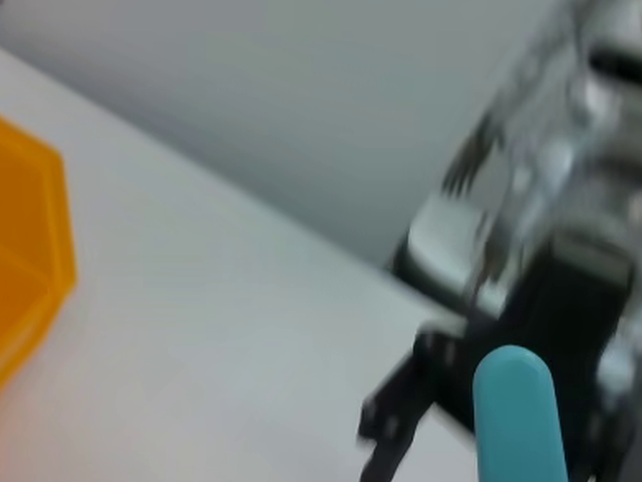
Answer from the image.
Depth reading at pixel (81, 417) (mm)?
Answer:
Maybe 532 millimeters.
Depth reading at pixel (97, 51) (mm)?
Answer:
Maybe 863 millimeters.
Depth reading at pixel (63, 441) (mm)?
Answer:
Maybe 513 millimeters.
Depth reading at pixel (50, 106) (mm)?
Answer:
Maybe 785 millimeters.
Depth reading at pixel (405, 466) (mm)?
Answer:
Maybe 642 millimeters.
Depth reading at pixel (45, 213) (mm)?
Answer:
Maybe 493 millimeters.
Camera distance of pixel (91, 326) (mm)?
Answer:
596 millimeters or so.
